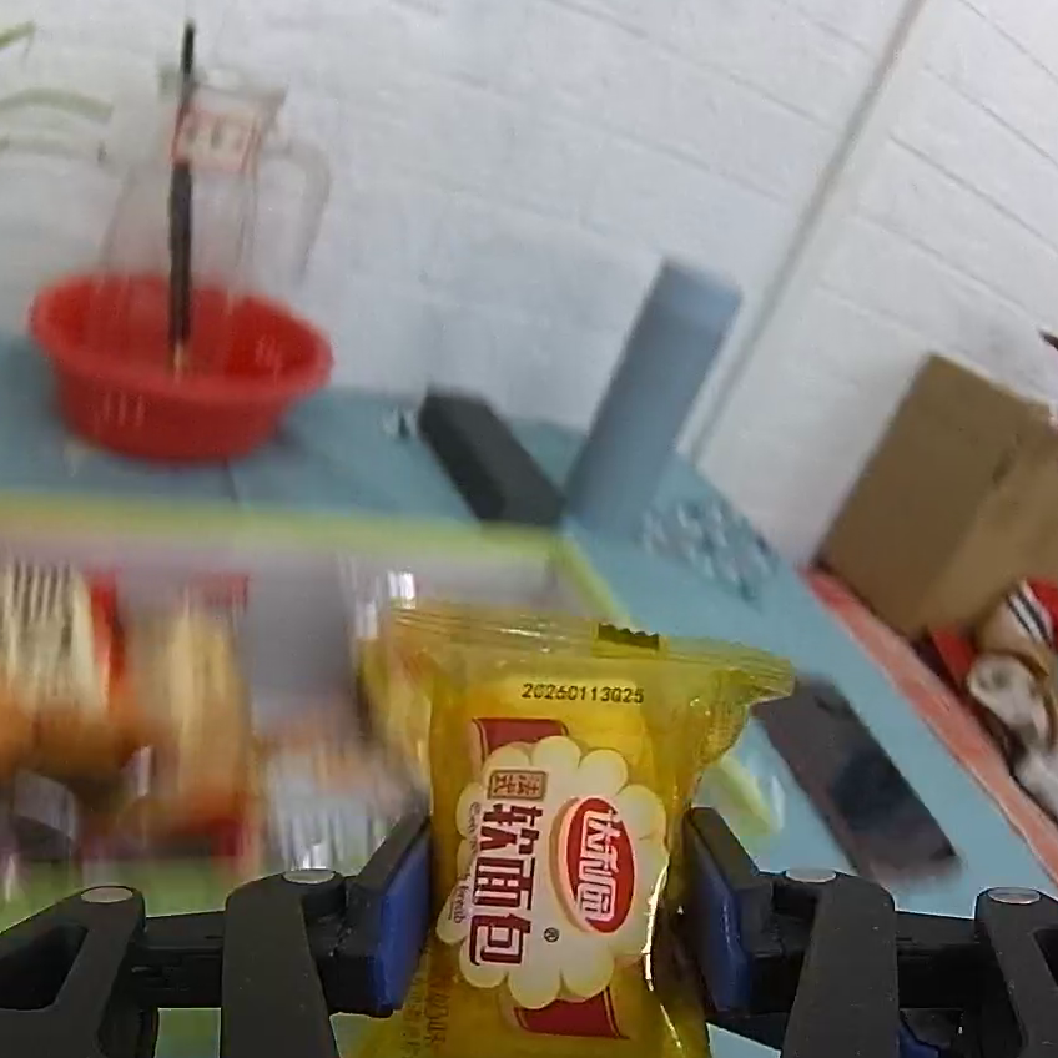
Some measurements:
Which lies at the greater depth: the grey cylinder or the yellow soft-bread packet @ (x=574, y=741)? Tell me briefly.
The grey cylinder is farther.
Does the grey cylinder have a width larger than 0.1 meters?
No
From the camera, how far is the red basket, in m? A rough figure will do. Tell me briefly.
Estimated at 0.58 meters.
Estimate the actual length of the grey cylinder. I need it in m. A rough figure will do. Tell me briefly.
Somewhere around 0.19 meters.
